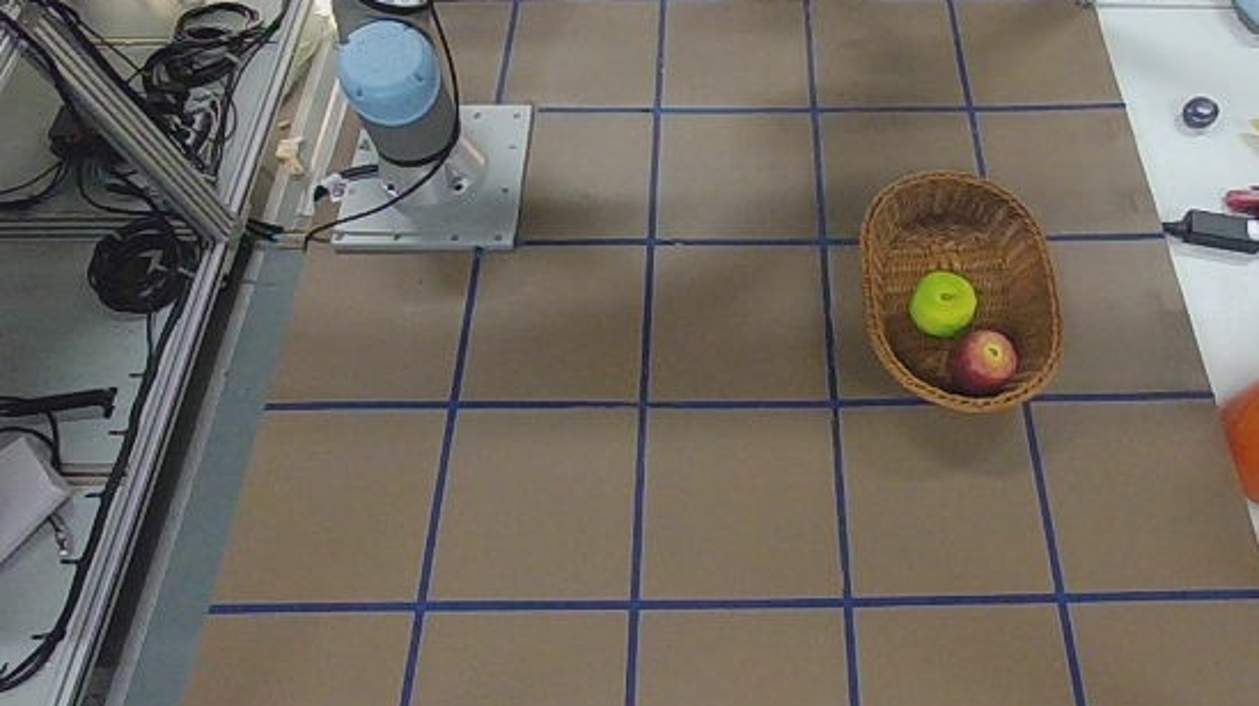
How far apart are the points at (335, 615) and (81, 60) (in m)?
1.222
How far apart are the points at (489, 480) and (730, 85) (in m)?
0.687
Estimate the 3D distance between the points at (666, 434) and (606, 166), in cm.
42.9
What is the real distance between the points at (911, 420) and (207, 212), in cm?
169.4
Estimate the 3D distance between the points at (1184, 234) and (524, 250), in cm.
97.0
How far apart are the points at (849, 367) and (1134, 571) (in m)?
0.395
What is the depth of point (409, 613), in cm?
94.3
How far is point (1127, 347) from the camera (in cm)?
109.1
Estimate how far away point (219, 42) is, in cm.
224.1
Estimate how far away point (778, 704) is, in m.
0.893
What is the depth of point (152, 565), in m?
1.761
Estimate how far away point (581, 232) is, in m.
1.191
